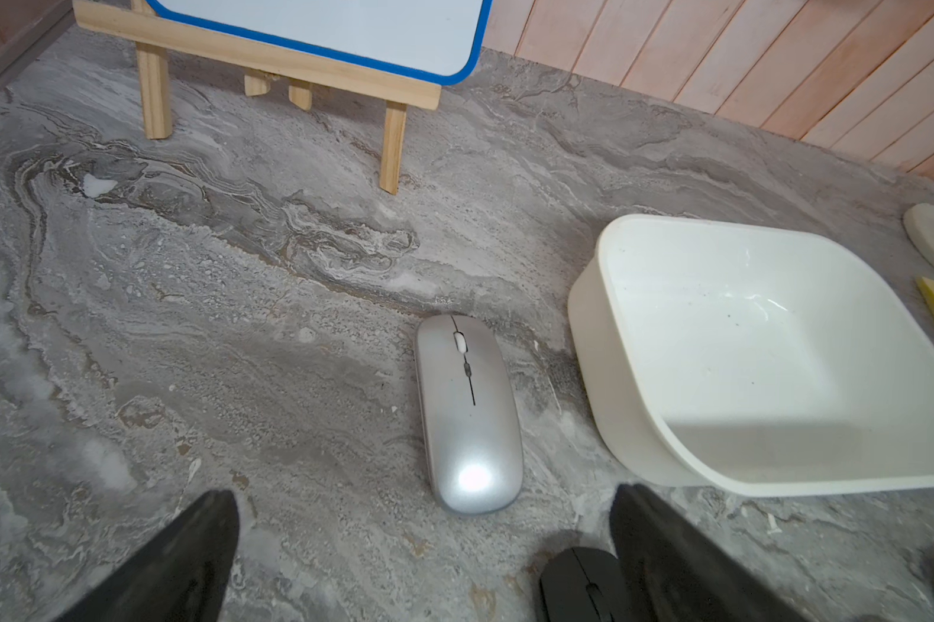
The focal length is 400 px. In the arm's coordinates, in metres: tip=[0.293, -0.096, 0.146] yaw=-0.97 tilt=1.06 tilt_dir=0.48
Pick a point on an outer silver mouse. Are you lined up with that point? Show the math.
Outer silver mouse: pixel (472, 431)
Where the gripper would land if it went straight down: (371, 528)
Error right in the image ≈ 0.049 m
Error up in the image ≈ 0.042 m
Image right, in the arm's axes = (cos(yaw), sin(yaw)) = (cos(-0.97), sin(-0.97)) = (0.565, -0.825)
Image up, in the arm's axes = (-sin(yaw), cos(yaw)) = (0.825, 0.565)
Move = error right × image right + error up × image up = 0.049 × (0.565, -0.825) + 0.042 × (0.825, 0.565) = (0.062, -0.017) m
Target = tip + move = (0.293, -0.096) + (0.062, -0.017) = (0.355, -0.113) m
Distance to move = √(0.062² + (-0.017)²) = 0.064 m
Lined up (within 0.02 m)? 0.064 ≥ 0.02, so no
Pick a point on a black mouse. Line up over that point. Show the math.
Black mouse: pixel (582, 579)
Where the gripper would land if it went straight down: (371, 528)
Error right in the image ≈ 0.105 m
Error up in the image ≈ -0.021 m
Image right, in the arm's axes = (cos(yaw), sin(yaw)) = (cos(-0.97), sin(-0.97)) = (0.565, -0.825)
Image up, in the arm's axes = (-sin(yaw), cos(yaw)) = (0.825, 0.565)
Move = error right × image right + error up × image up = 0.105 × (0.565, -0.825) + (-0.021) × (0.825, 0.565) = (0.042, -0.098) m
Target = tip + move = (0.293, -0.096) + (0.042, -0.098) = (0.335, -0.194) m
Distance to move = √(0.042² + (-0.098)²) = 0.107 m
Already lined up (within 0.02 m)? 0.107 ≥ 0.02, so no
